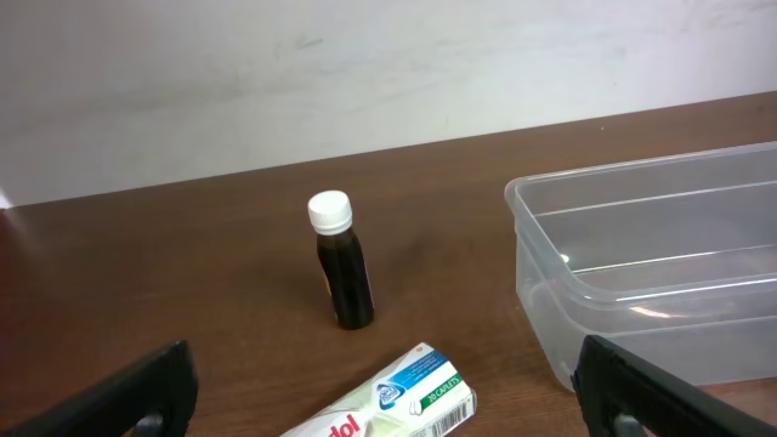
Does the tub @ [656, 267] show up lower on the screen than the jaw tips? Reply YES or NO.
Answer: NO
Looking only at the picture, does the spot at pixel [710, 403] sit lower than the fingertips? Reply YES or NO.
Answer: YES
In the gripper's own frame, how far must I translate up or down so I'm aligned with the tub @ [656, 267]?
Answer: 115 mm down
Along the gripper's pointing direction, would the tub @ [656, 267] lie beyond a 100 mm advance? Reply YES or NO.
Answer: YES
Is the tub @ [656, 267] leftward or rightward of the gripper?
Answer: right
